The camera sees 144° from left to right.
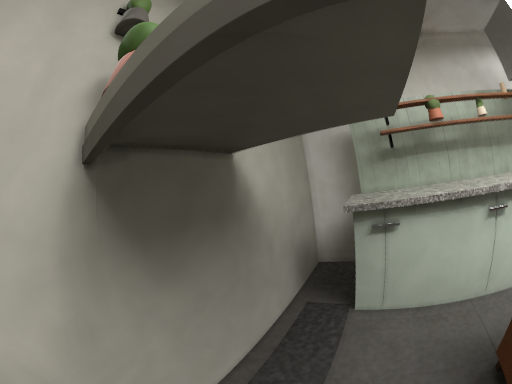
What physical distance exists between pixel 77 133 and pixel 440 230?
2.14 metres

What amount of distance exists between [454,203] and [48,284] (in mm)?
2220

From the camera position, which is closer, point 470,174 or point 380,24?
point 380,24

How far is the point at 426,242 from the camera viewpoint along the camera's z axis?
1115mm

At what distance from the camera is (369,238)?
53.61 inches

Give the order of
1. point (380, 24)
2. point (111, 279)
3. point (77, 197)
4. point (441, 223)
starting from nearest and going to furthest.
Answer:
point (380, 24), point (77, 197), point (111, 279), point (441, 223)

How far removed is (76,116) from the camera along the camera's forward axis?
0.52 m

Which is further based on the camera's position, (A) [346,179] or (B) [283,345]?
(A) [346,179]

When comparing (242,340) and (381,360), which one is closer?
(381,360)

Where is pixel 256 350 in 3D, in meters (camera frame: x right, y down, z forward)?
(0.004, 1.163, 1.185)

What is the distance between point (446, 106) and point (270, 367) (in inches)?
111.91

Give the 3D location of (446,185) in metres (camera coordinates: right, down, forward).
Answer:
(1.715, -0.059, 1.270)

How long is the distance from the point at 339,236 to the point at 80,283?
2728mm

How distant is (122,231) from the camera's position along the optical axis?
2.186 ft

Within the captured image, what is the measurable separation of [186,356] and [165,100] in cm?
112.8

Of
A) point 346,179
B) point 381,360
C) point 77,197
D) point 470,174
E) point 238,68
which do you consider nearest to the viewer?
point 238,68

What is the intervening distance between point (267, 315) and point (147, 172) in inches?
54.44

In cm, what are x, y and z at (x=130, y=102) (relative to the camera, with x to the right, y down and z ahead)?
(-22.2, -15.9, 29.0)

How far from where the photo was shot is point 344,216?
8.217 ft

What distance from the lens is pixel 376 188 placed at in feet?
6.26

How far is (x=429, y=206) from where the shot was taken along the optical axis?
3.601ft

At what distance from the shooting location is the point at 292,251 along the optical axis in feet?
6.47

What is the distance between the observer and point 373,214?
4.387 ft
